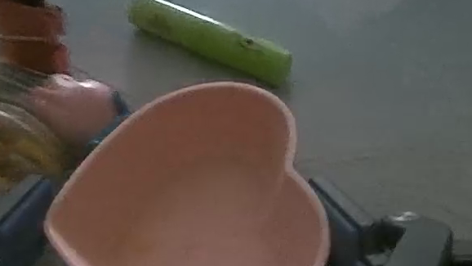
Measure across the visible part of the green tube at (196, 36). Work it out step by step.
Real size ≈ 8.3 cm
Edge pixels: (128, 9), (290, 73)
Size in the image = √((290 - 128)² + (73 - 9)²) = 174 px
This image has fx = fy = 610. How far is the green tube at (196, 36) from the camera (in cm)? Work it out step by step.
Depth = focal length × real size / size in the image = 610 × 8.3 / 174 = 29.1 cm
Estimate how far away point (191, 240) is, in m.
0.13
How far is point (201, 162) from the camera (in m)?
0.14
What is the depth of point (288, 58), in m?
0.26
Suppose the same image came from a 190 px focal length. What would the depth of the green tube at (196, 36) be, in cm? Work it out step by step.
Depth = focal length × real size / size in the image = 190 × 8.3 / 174 = 9.1 cm
